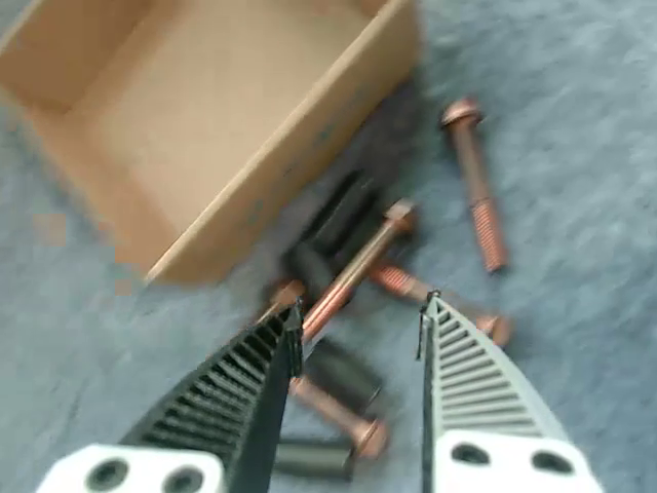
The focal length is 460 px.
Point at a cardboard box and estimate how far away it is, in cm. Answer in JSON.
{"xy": [188, 115], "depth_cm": 26.0}
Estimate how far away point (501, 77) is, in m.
0.216
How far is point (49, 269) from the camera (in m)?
0.274
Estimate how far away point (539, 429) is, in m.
0.083
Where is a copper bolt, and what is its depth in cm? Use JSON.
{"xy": [462, 115], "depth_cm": 20.7}
